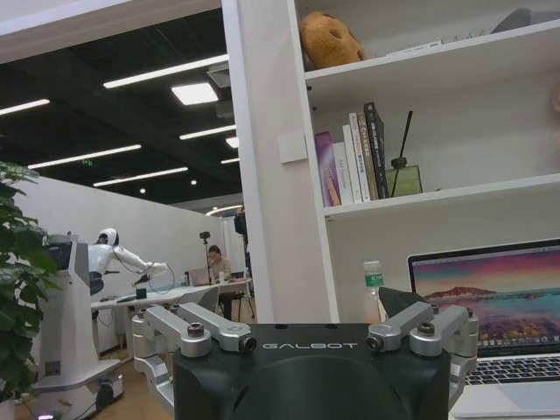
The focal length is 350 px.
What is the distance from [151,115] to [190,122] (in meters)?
0.700

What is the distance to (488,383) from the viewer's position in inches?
21.19

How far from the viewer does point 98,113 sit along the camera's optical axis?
16.673 feet

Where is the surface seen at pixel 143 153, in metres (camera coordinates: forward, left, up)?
(6.634, 2.622, 1.162)

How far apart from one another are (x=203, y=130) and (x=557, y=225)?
5.879 meters

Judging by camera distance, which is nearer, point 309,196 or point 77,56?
point 309,196

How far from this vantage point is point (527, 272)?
0.613m

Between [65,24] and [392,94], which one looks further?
[65,24]

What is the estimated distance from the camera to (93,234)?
4.227 m

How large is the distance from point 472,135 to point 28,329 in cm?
232.2

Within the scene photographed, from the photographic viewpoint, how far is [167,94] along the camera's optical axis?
5526mm

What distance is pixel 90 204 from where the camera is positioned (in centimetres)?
432.1

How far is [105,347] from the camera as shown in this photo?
400.5 cm

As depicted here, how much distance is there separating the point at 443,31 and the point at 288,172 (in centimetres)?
63.6

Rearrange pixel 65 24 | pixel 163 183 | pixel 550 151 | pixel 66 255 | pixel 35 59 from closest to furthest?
pixel 550 151 < pixel 65 24 < pixel 66 255 < pixel 35 59 < pixel 163 183

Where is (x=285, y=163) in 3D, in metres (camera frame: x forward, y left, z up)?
(1.097, -0.020, 0.161)

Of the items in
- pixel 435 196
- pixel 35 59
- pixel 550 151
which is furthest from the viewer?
pixel 35 59

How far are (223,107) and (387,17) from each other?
16.989ft

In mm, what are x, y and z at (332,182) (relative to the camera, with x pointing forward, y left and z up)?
(879, -136, 80)

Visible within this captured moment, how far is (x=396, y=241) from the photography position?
100.5 centimetres

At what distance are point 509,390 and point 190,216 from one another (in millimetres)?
6084

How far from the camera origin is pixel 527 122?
38.12 inches

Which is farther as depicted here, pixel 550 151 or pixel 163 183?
pixel 163 183
